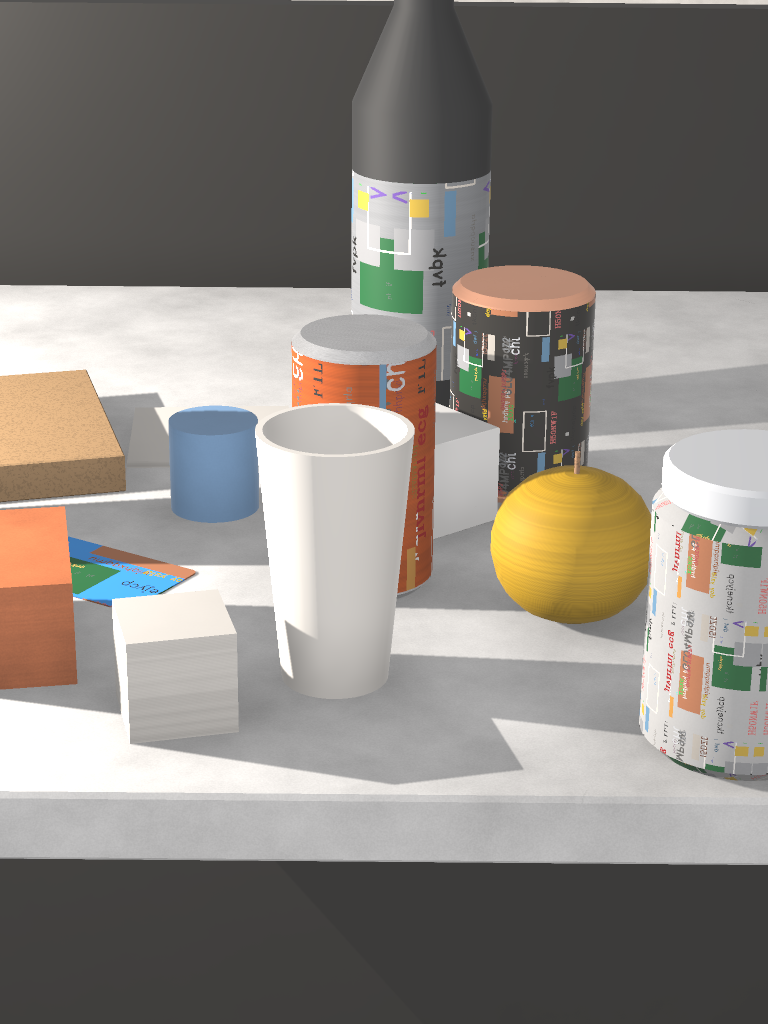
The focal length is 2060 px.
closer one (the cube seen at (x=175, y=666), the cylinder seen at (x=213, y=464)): The cube
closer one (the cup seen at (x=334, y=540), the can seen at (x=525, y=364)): The cup
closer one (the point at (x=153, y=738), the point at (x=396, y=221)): The point at (x=153, y=738)
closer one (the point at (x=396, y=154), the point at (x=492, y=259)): The point at (x=396, y=154)
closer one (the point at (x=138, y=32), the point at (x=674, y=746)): The point at (x=674, y=746)
